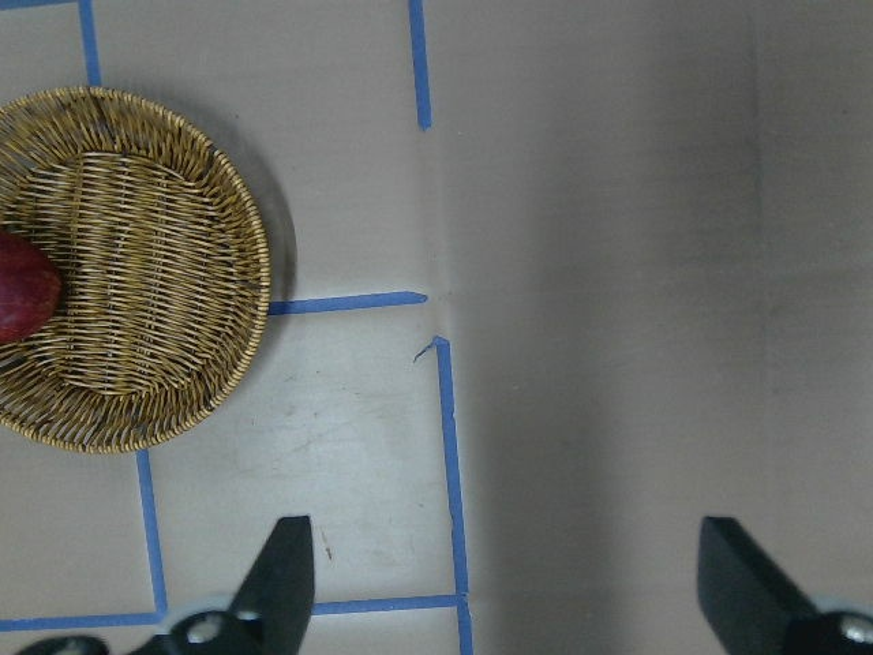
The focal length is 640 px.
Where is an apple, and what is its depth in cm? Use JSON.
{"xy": [29, 276], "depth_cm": 42.4}
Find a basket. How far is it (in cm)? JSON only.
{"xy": [143, 214], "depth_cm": 46.0}
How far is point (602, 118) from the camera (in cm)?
44.9
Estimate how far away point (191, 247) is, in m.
0.462
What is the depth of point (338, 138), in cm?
45.4
